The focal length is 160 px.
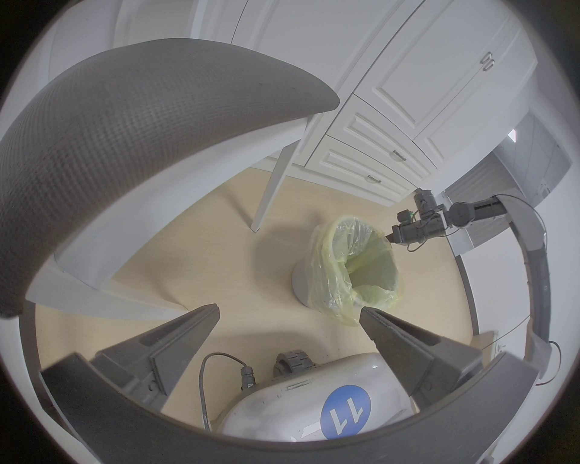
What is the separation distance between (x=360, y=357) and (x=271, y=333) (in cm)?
24.6

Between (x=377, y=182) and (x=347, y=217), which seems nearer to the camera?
(x=347, y=217)

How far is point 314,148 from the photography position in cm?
59.6

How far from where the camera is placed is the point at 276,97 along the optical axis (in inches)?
2.94

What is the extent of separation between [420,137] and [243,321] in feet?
3.32

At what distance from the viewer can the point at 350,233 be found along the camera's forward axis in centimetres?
37.2

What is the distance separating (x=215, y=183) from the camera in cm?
12.1

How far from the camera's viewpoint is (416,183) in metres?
0.81

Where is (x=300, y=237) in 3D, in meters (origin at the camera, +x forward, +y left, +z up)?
(0.590, -0.040, -0.019)

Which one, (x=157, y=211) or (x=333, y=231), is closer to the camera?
(x=157, y=211)

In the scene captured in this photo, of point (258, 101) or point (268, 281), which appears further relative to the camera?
point (268, 281)

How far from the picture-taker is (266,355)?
354mm

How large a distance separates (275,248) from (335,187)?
526mm

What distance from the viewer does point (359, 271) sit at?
1.366 feet

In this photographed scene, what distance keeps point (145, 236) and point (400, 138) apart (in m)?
0.86

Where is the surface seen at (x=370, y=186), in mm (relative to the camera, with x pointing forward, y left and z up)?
(828, -468, 269)

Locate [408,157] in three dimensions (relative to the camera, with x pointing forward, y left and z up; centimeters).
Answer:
(63.4, -60.6, 38.5)

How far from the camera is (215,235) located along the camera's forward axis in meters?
0.46

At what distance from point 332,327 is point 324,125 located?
71.9 cm

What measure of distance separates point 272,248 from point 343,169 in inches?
20.27

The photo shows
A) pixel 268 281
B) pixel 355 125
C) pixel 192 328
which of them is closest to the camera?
pixel 192 328

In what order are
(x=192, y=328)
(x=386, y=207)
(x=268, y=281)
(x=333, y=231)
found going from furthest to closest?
(x=386, y=207) > (x=268, y=281) > (x=333, y=231) > (x=192, y=328)

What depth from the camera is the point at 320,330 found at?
1.468ft
